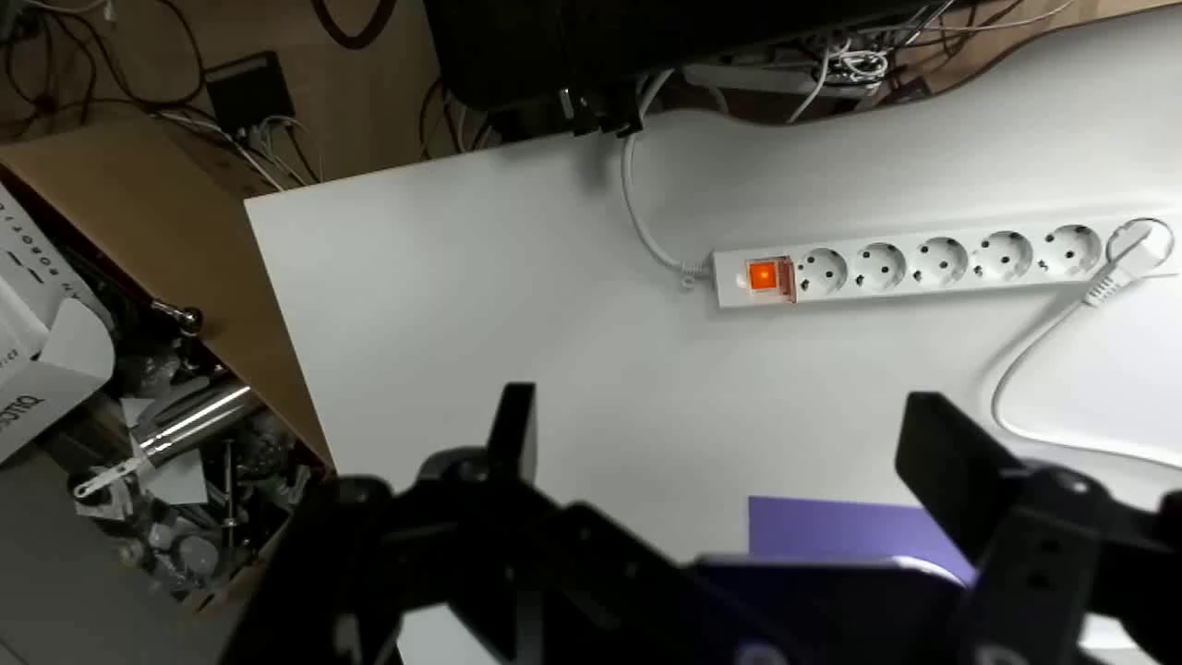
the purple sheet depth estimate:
66cm
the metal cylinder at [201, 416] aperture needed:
9cm
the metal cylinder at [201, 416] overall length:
24cm
